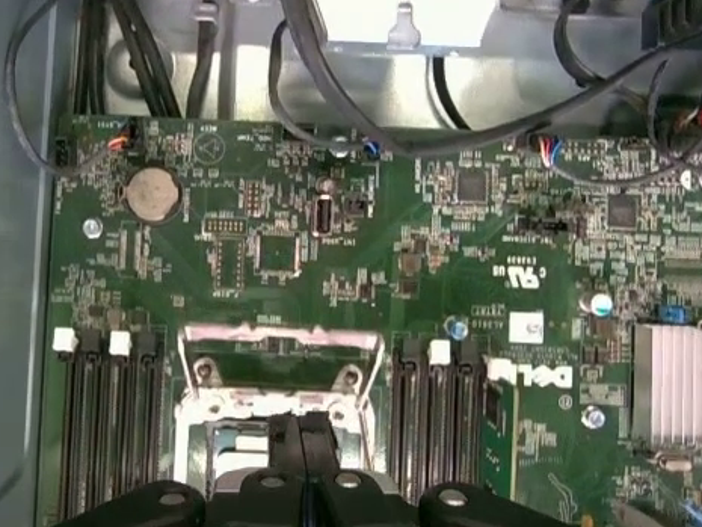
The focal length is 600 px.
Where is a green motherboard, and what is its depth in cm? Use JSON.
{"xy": [455, 302], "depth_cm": 22.9}
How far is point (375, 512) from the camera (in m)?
0.093
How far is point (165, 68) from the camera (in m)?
0.247
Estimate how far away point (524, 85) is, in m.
0.245
